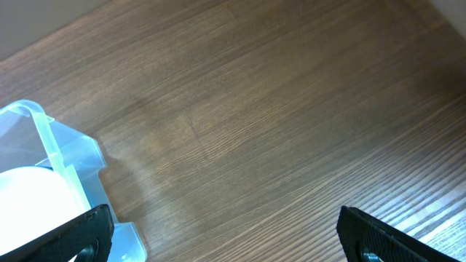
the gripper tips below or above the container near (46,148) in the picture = below
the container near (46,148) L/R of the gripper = left
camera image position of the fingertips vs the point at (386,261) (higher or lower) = higher
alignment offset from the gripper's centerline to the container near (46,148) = left by 219mm / down by 64mm
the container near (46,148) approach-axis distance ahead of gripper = 169mm
